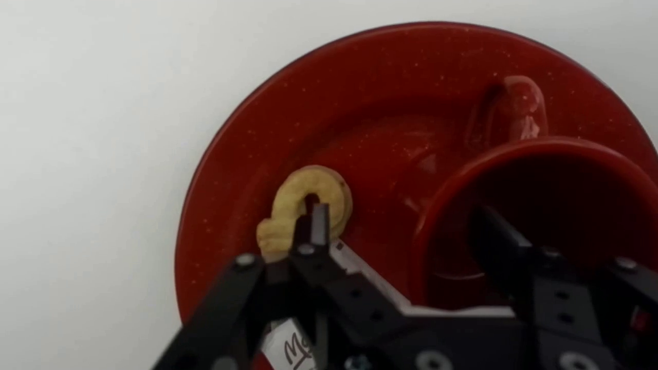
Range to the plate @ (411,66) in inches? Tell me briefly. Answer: 7.0 inches, roughly.
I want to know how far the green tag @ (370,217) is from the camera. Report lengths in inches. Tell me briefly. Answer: I can't find the green tag in this picture.
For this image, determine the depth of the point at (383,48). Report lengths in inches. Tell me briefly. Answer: That's 6.9 inches.
